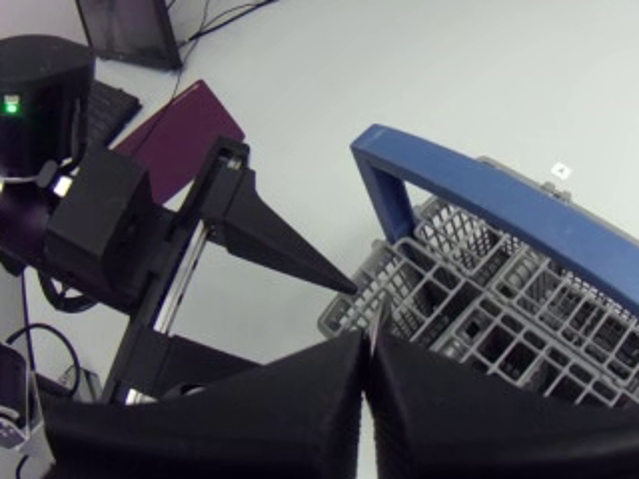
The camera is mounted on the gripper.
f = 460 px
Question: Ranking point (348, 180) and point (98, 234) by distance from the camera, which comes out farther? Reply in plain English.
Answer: Measured from the camera, the farther of point (348, 180) and point (98, 234) is point (348, 180).

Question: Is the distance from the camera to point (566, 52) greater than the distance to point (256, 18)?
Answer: No

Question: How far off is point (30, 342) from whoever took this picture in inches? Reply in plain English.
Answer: The scene depth at point (30, 342) is 22.2 in.

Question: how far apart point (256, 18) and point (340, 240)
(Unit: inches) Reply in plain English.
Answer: The distance separating point (256, 18) and point (340, 240) is roughly 23.5 in.

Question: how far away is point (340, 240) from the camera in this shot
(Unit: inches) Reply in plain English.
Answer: The distance between the lens and point (340, 240) is 17.1 in.

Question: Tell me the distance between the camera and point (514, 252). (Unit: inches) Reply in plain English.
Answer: Point (514, 252) is at a depth of 9.1 in.

